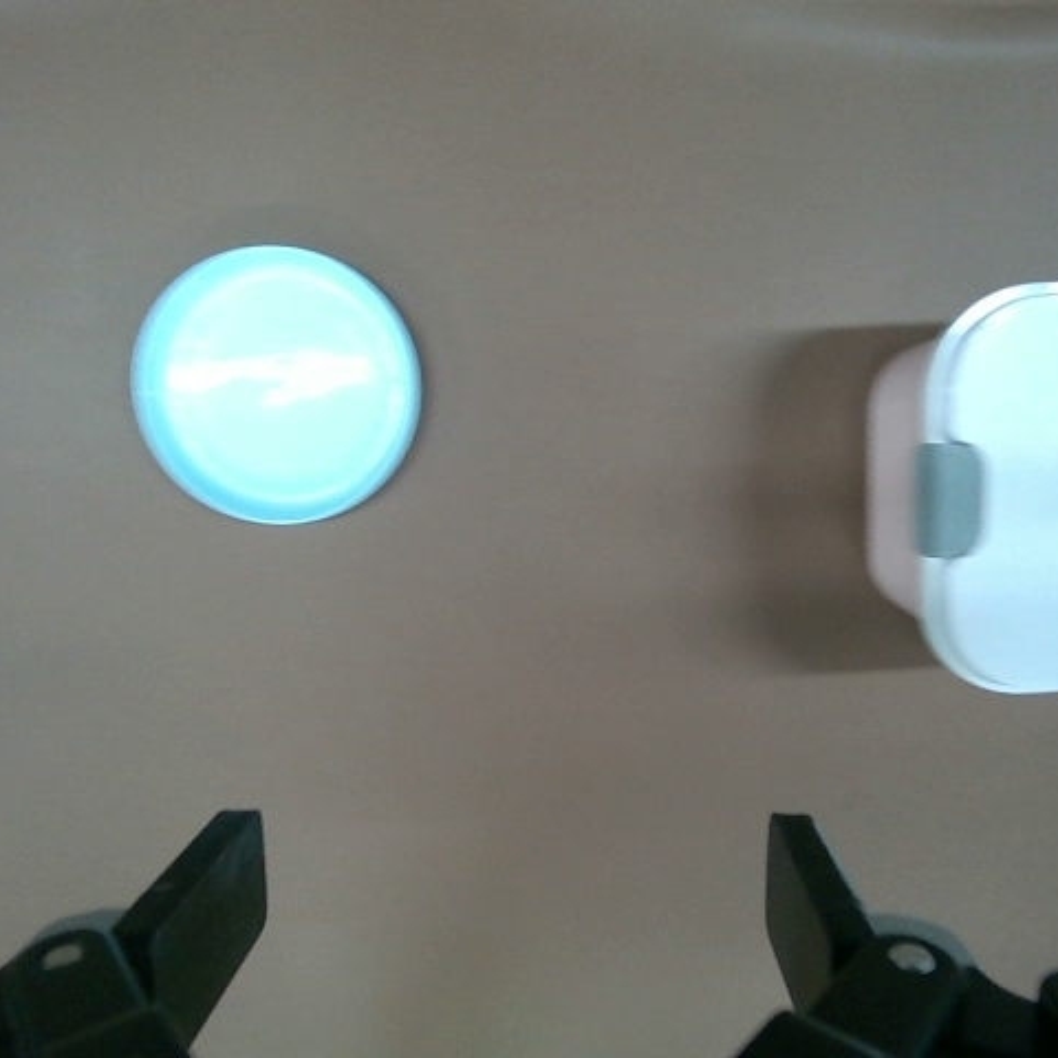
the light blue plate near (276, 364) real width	19.0 cm
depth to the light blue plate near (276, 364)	58.3 cm
